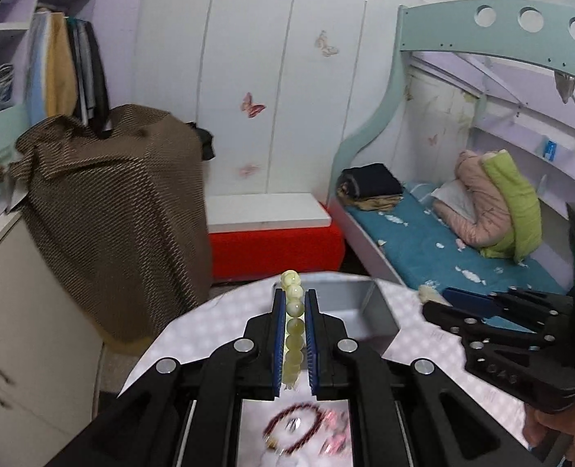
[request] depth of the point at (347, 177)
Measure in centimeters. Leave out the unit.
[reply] 127.9
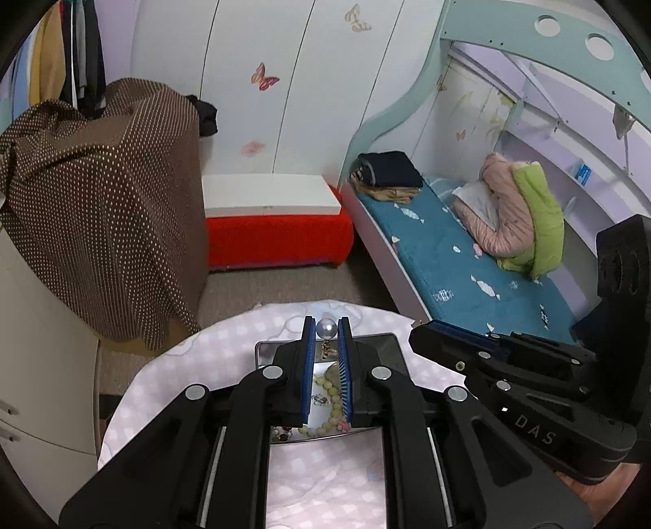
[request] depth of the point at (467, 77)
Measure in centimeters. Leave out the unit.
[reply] 98.0
